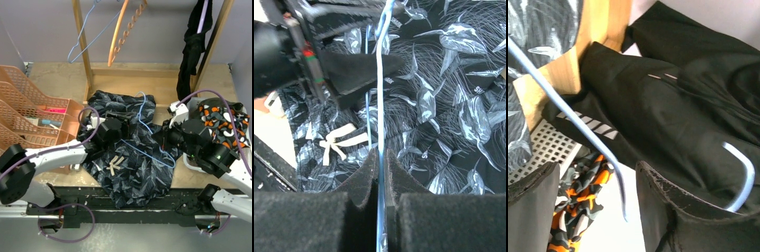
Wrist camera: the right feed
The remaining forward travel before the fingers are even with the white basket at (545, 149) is 15.8 centimetres.
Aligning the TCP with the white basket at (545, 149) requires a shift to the left.
